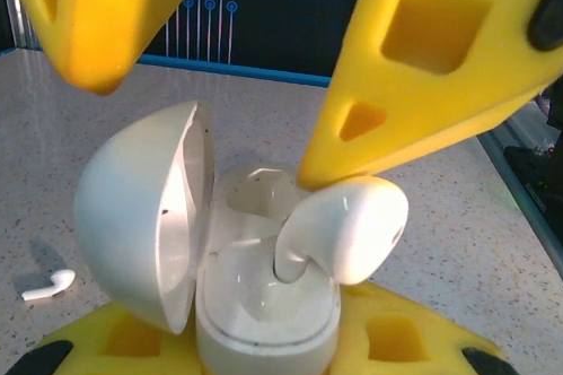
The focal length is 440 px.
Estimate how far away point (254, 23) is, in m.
0.715
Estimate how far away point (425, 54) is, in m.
0.059
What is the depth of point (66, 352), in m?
0.061
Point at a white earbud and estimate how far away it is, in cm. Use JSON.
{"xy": [349, 221], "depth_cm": 5.7}
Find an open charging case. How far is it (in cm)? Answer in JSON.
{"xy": [260, 319], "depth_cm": 5.7}
